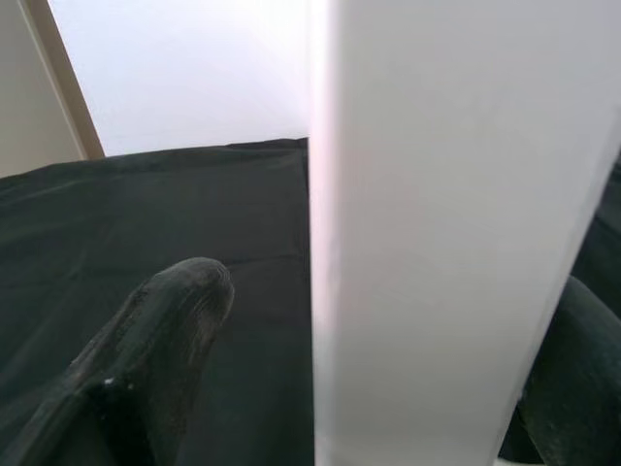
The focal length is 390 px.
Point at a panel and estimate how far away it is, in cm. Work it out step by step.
Location: (437, 243)
Endpoints: (310, 232), (585, 232)
Size in the image = 585 - 310 = 275 px
Physical size ≈ 4.1 cm
Depth = focal length · physical size / size in the image = 390 · 4.1 / 275 = 5.8 cm
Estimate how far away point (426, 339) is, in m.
0.067
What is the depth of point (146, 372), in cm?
6.0
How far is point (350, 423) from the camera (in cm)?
7.7
